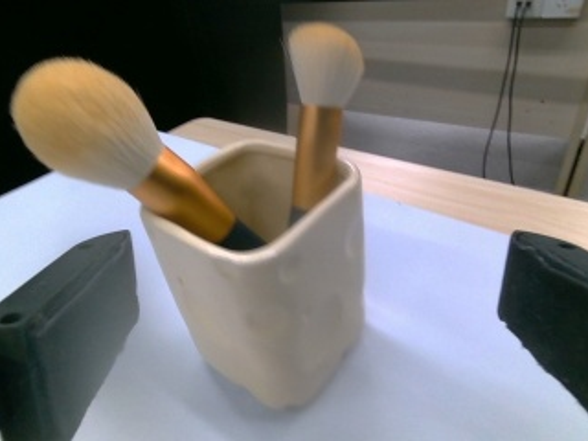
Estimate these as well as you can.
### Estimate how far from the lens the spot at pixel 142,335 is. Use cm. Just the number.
25.6

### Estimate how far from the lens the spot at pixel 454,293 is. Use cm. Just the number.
25.6

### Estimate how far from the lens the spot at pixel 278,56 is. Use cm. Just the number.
126.3

